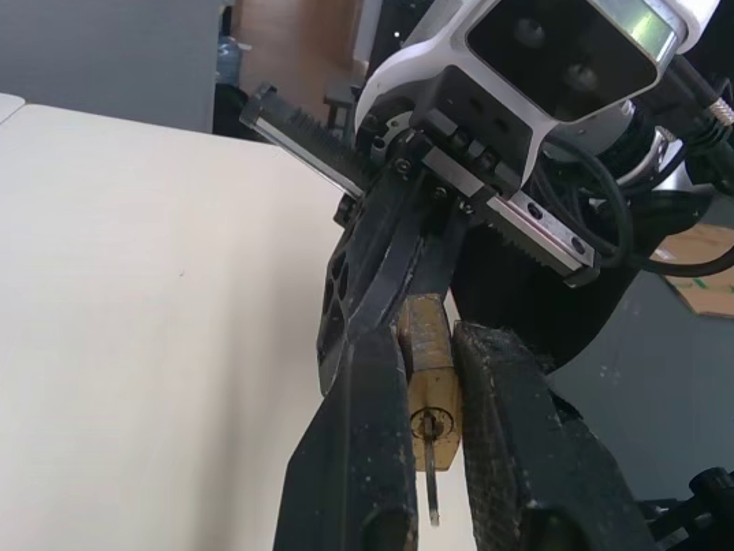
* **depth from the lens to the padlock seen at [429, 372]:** 9.0 centimetres.
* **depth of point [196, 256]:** 39.1 centimetres.
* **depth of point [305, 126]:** 17.1 centimetres.
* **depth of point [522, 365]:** 7.8 centimetres.
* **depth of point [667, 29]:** 12.0 centimetres.
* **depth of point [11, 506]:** 22.2 centimetres.
